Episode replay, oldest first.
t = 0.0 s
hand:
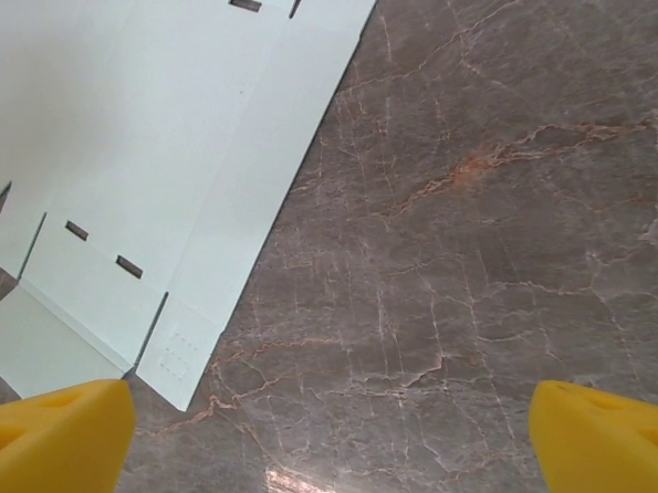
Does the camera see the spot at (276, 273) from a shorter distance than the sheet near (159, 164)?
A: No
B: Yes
B
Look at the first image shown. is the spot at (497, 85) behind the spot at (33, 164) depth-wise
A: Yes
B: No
B
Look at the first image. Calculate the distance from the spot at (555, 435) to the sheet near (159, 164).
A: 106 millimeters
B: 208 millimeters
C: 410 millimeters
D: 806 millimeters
B
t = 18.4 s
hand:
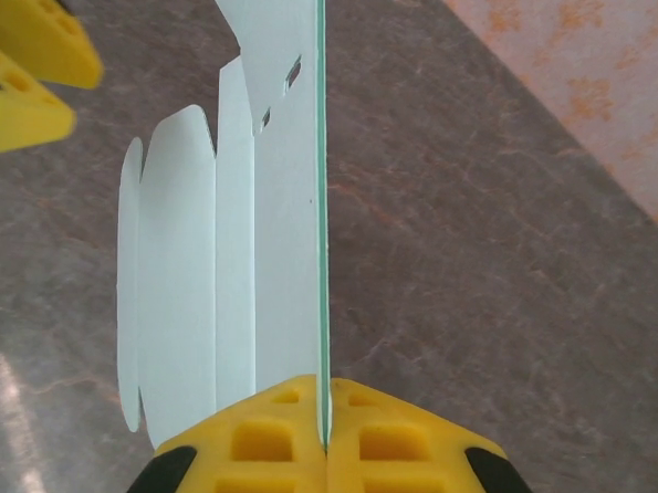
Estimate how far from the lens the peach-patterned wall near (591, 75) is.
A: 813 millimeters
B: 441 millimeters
B
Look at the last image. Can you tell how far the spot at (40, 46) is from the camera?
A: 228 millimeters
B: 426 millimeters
A
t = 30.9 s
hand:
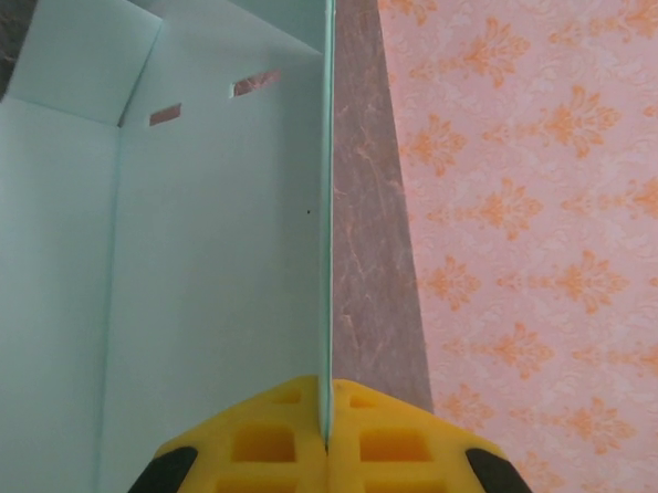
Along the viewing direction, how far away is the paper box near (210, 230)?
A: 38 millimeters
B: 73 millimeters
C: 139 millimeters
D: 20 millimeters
C
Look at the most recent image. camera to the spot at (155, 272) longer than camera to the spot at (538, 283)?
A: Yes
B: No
B
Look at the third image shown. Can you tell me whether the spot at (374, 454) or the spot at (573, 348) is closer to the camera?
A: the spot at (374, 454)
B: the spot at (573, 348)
A
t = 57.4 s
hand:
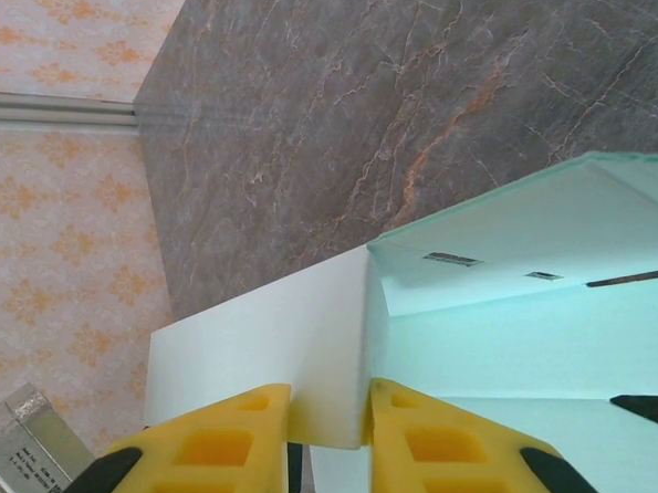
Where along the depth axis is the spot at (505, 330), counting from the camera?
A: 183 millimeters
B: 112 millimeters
A
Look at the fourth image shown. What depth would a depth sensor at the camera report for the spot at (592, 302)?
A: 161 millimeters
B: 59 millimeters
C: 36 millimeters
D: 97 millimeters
A
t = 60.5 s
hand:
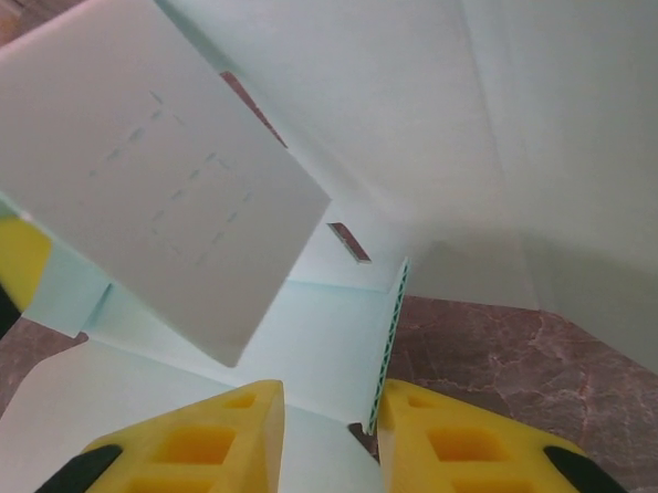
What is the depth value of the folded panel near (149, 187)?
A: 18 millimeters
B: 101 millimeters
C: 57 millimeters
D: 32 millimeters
C
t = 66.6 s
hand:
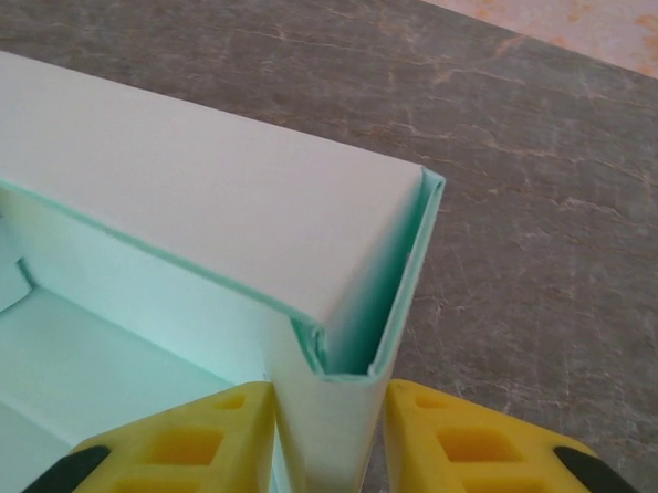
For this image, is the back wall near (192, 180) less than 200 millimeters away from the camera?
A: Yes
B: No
A
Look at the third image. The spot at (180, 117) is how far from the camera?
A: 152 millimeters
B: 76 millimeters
A
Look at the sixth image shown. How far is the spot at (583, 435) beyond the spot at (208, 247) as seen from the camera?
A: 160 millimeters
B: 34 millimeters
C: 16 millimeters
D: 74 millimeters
A
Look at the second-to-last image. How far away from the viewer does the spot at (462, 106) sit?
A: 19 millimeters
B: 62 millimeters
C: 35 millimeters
B
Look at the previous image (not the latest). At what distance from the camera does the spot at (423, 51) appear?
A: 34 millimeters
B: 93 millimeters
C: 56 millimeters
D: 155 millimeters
C
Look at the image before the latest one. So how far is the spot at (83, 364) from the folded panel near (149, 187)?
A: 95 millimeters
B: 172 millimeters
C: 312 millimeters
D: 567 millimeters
B
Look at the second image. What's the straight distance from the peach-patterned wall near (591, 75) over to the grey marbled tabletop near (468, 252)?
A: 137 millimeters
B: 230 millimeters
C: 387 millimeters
B
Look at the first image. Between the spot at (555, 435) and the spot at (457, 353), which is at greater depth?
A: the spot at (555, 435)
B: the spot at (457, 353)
B
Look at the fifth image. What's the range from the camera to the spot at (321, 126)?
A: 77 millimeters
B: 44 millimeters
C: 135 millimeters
A
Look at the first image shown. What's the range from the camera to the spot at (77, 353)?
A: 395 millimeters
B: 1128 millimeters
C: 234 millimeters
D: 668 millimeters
C
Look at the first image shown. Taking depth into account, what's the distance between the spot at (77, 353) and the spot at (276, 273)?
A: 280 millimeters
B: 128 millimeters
B
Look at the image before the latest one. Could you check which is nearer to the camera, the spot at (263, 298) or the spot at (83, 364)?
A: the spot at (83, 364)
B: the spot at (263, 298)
B
